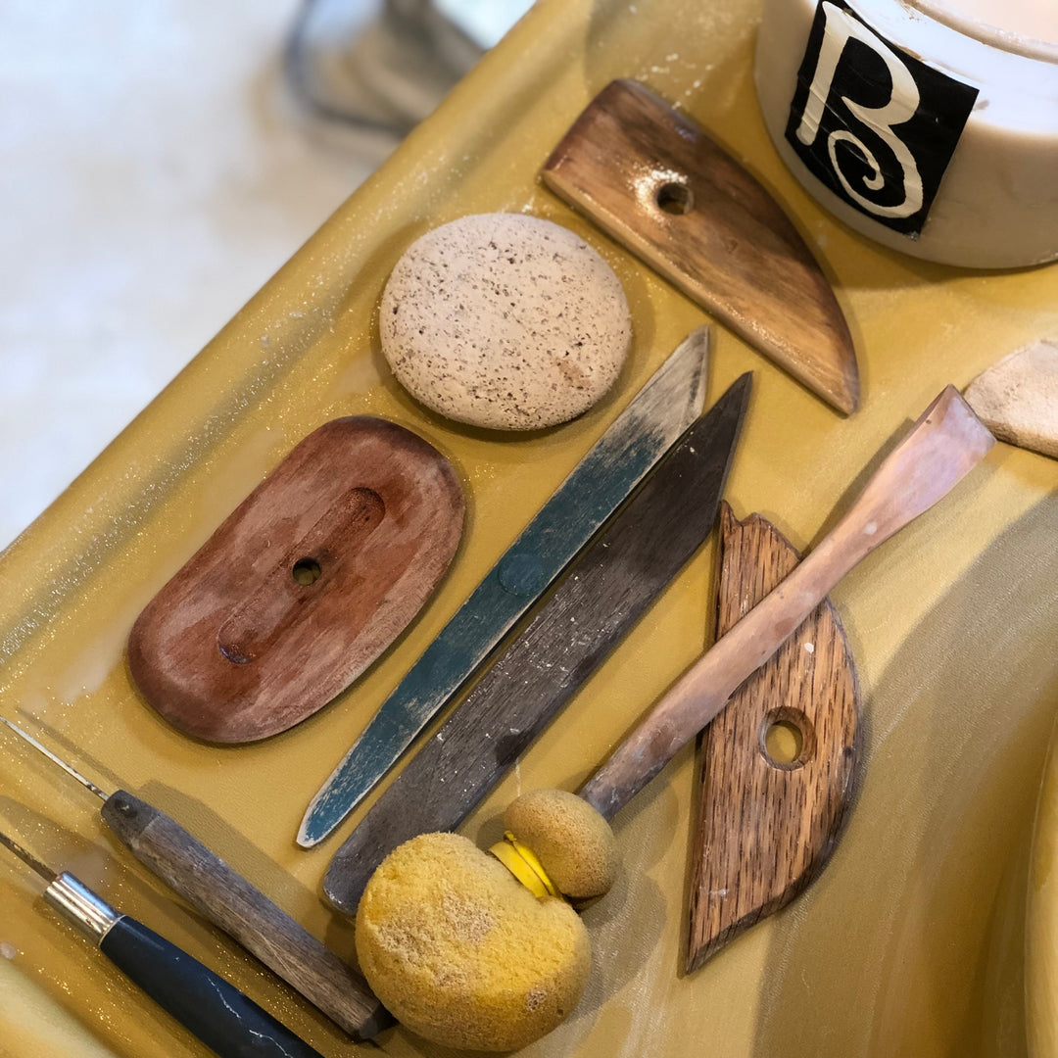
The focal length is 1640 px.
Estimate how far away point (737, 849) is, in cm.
46.9
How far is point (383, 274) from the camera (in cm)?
53.3
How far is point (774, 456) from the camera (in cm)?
51.6
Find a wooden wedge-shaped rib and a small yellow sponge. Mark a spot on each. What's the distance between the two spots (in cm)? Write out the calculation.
Wooden wedge-shaped rib: at (757, 780), depth ~ 47.5 cm
Small yellow sponge: at (466, 946), depth ~ 42.5 cm
Gap across the image ~ 9.0 cm
Depth gap = 47.5 - 42.5 = 5.0 cm
Distance = sqrt(gap across the image**2 + depth gap**2) = sqrt(9.0**2 + 5.0**2) = 10.3 cm
